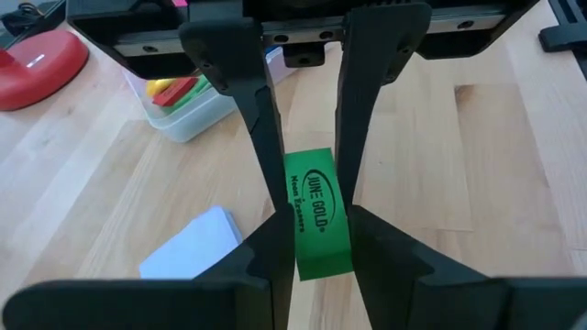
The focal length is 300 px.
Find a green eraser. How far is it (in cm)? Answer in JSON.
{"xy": [323, 241], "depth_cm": 10.2}
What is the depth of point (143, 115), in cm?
32.4
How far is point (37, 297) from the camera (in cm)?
3.6
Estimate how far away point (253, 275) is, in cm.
6.0
